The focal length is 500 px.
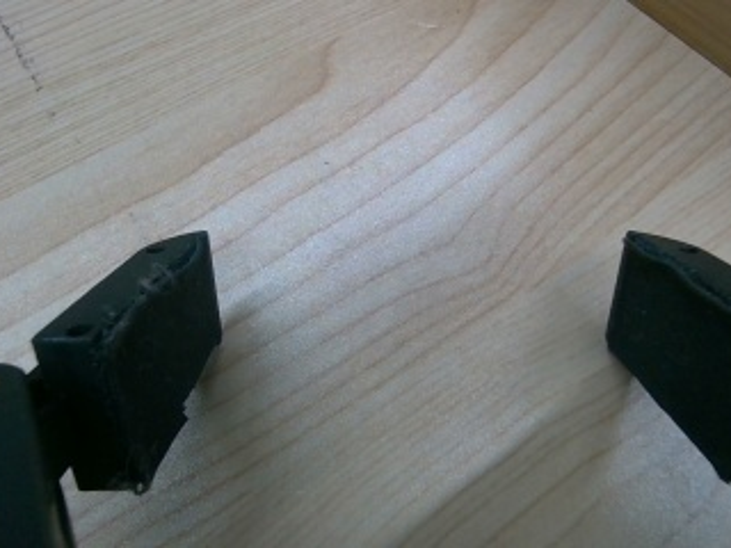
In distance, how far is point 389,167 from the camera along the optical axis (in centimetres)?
11.8

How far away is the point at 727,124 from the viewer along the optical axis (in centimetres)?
12.2

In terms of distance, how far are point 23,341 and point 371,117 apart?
9.1cm

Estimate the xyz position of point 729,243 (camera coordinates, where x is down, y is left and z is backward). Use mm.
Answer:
(-7, -82, -109)

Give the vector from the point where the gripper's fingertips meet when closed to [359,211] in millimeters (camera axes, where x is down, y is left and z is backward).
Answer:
(-16, 15, -2)

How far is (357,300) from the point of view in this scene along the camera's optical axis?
10.4 cm

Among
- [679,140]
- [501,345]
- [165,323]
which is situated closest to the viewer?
[165,323]

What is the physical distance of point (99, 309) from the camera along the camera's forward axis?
0.066 meters

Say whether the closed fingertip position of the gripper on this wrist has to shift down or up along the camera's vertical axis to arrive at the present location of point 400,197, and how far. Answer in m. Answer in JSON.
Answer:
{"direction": "up", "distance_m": 0.020}

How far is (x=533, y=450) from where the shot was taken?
9.1 cm

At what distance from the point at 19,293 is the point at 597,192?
0.425ft

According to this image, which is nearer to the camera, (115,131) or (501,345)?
(501,345)

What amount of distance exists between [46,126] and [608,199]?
13.7 cm

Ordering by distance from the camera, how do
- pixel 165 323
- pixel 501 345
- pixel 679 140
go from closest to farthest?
pixel 165 323 < pixel 501 345 < pixel 679 140

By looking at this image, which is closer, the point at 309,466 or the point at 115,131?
the point at 309,466

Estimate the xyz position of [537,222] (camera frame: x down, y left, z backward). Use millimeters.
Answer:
(-12, -39, -111)

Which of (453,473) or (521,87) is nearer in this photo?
(453,473)

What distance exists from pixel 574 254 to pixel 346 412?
6.0 centimetres

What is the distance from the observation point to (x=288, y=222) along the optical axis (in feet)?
0.368

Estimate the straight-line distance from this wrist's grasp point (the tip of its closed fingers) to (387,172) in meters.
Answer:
0.028

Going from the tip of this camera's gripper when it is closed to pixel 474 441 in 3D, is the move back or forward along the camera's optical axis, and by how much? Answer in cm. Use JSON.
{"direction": "back", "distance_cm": 1.9}

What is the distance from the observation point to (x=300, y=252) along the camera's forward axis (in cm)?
10.9

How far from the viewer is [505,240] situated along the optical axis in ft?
0.359

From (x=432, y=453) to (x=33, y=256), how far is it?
9.4 centimetres

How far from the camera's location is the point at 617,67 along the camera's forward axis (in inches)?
5.12

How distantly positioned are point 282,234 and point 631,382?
0.079 meters

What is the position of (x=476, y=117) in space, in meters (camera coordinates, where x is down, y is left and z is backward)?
(-0.039, -0.028, -0.124)
